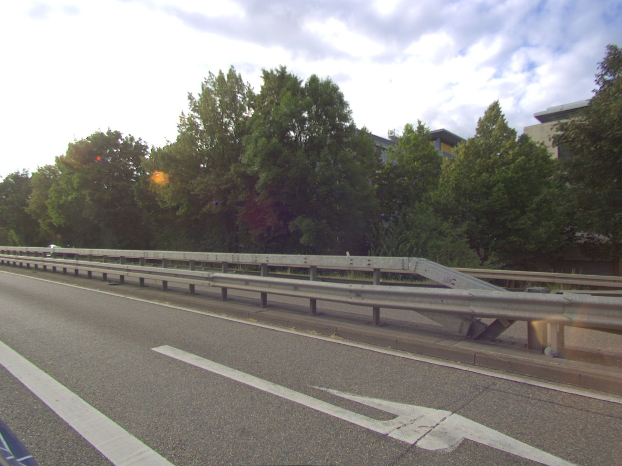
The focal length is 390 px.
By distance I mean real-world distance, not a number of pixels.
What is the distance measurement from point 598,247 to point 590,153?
49.9 feet

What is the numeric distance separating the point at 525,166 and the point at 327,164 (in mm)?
11573

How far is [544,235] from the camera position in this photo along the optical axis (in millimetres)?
21603

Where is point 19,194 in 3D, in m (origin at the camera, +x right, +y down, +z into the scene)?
(-45.47, -5.80, 59.21)

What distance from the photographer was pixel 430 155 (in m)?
34.1

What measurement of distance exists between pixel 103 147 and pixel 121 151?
1.72 metres

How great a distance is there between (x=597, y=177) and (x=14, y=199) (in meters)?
67.3

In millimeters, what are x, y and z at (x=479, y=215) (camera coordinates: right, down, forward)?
(9934, -1023, 23138)

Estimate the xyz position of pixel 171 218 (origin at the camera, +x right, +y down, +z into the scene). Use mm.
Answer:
(-11053, -1157, 30385)

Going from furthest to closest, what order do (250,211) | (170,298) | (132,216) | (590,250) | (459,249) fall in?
1. (132,216)
2. (590,250)
3. (250,211)
4. (459,249)
5. (170,298)

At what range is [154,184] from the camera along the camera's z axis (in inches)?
1178

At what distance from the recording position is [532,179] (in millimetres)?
23089

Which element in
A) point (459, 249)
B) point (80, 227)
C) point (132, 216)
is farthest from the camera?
point (80, 227)

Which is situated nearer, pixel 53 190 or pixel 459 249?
pixel 459 249

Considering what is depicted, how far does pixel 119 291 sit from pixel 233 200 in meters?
14.1

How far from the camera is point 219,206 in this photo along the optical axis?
80.0ft

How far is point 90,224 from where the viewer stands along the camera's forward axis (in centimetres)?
4269

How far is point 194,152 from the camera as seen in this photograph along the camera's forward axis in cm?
2621

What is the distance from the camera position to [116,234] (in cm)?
3997

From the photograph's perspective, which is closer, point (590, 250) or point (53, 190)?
point (590, 250)

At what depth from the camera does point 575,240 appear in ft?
87.8

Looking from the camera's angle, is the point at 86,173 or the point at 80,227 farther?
the point at 80,227

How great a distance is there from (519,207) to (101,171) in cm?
3709
